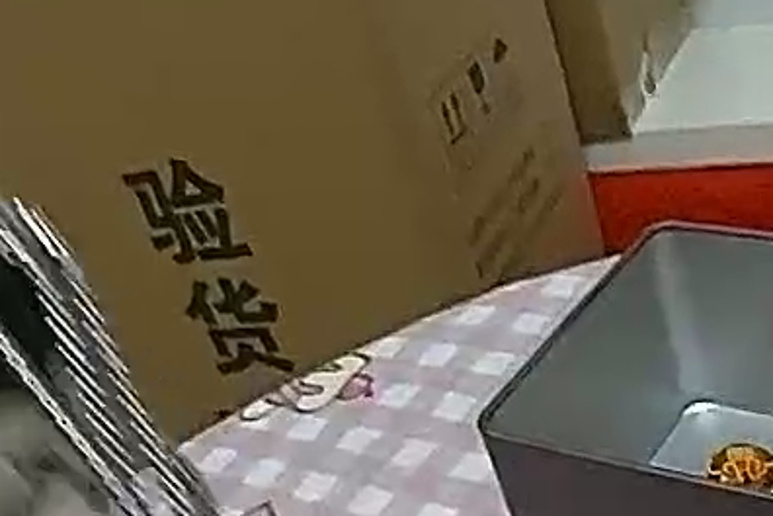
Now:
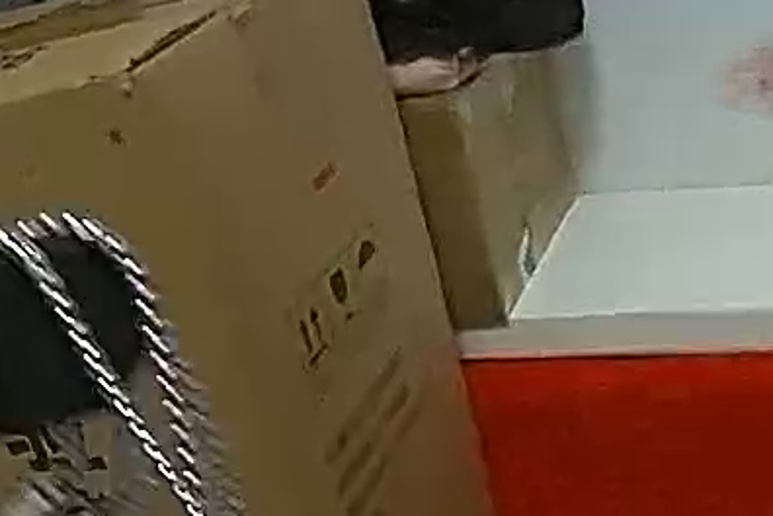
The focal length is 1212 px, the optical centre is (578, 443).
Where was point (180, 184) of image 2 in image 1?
out of view
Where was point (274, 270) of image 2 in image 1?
[417, 56]
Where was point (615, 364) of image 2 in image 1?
[735, 174]
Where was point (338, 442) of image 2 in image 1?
[476, 224]
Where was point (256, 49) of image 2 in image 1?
out of view
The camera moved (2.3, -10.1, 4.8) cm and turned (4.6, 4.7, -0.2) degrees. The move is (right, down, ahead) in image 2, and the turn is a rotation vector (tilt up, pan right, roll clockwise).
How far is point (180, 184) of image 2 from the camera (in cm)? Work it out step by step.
Same point in image 1: out of view, so can't triangulate
Depth by eye ≈ 74.4 cm
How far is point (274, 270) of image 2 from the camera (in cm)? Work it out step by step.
Same point in image 1: (417, 56)
Lens distortion: too large to triangulate
Depth by eye ≈ 84.9 cm
